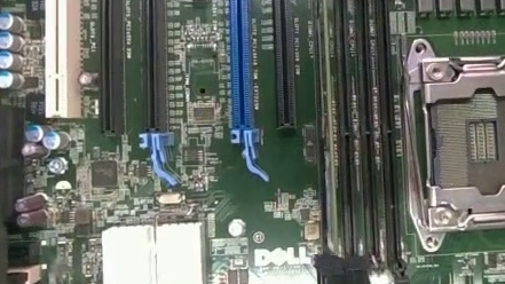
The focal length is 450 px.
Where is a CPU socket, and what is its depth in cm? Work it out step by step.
Location: (494, 170)
Edges: (483, 57), (492, 228)
Size in the image = √((492 - 483)² + (228 - 57)²) = 171 px
Physical size ≈ 8.2 cm
Depth = focal length · physical size / size in the image = 450 · 8.2 / 171 = 21.6 cm
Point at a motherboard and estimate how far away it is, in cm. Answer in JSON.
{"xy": [340, 53], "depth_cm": 21.8}
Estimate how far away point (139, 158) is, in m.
0.212
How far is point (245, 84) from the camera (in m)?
0.211
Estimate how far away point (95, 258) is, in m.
0.209
